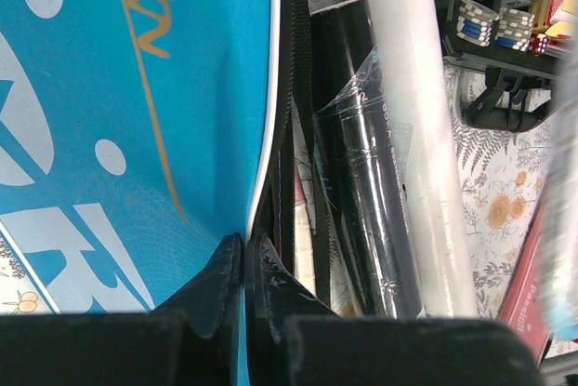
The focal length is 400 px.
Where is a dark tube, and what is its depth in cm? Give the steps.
Position in the image: (358, 168)
Edge pixels: (319, 170), (393, 157)
Size in pixels = sqrt((393 - 319)^2 + (170 - 157)^2) = 75 px
True size ≈ 5.9 cm
Depth = focal length * true size / size in pixels = 400 * 5.9 / 75 = 31.5 cm
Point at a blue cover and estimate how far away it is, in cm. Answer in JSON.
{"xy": [84, 71], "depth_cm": 20.2}
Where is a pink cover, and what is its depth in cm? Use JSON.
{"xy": [519, 314], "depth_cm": 54.9}
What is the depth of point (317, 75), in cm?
29.0
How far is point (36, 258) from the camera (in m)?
0.26
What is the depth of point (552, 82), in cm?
41.9
